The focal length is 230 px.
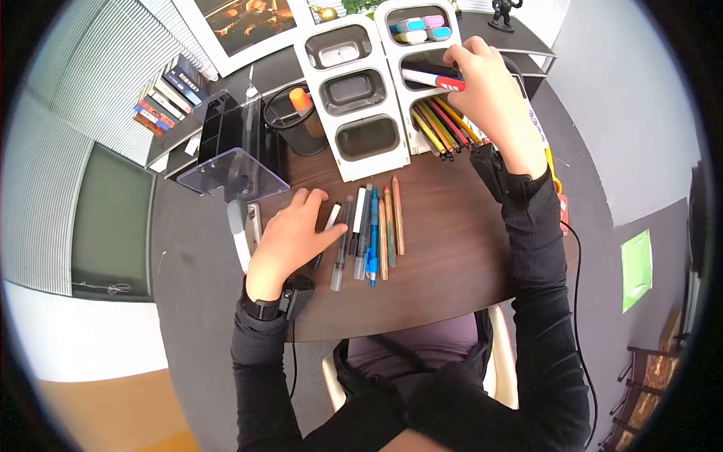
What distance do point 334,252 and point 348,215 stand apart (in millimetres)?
60

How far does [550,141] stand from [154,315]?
3.059 meters

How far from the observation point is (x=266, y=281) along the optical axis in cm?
24.5

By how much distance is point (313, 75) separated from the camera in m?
0.244

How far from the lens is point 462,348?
1.368ft

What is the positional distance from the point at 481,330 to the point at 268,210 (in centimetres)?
57.2

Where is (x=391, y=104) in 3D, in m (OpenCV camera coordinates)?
(0.050, -0.151, 0.273)

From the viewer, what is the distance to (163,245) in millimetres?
1303

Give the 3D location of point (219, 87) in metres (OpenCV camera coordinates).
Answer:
(-0.638, -0.630, 0.834)

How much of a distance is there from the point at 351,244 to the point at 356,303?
86mm

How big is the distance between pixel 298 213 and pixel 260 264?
0.077m

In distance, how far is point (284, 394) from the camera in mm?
264

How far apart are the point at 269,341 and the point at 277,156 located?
290 mm

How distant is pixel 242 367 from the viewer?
9.95 inches

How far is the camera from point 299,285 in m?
0.289

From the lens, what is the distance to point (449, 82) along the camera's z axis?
0.212 metres

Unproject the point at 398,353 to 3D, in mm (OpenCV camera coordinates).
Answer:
(93, 273, 411)

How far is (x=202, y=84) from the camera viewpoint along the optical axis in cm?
79.9
